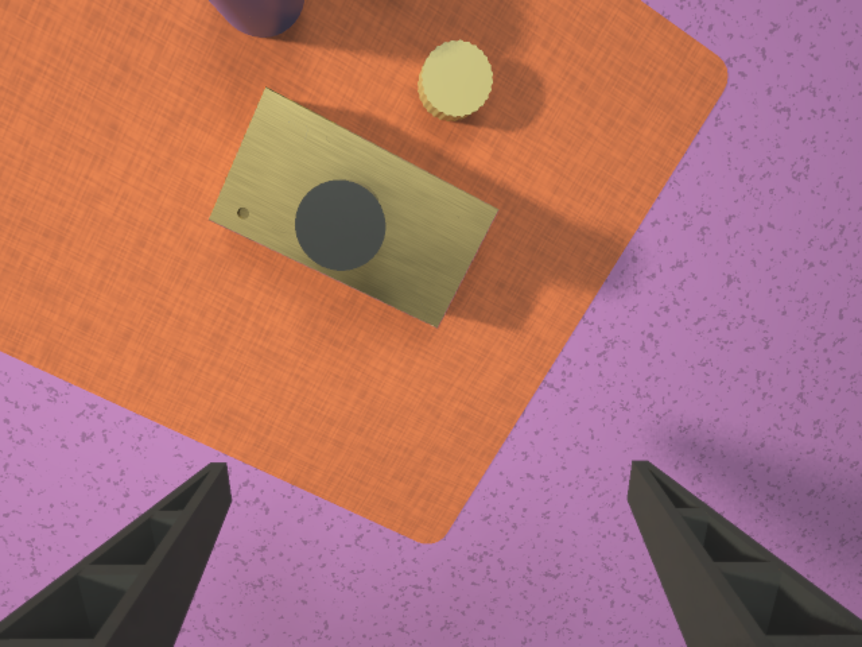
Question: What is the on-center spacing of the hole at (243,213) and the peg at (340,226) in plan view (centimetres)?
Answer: 4 centimeters

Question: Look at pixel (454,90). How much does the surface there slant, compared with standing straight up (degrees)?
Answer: 90 degrees

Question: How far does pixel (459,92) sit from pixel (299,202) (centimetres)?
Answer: 8 centimeters

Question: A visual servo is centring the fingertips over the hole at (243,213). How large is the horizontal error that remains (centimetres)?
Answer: 9 centimeters

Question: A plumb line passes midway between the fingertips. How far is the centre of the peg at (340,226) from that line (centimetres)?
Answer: 7 centimeters

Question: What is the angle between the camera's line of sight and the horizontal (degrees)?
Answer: 75 degrees

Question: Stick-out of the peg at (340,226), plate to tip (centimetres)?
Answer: 6 centimeters

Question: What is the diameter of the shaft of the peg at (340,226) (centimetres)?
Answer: 3 centimeters

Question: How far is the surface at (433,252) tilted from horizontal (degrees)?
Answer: 0 degrees

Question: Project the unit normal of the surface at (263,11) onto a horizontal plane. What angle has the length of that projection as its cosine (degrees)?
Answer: 0 degrees

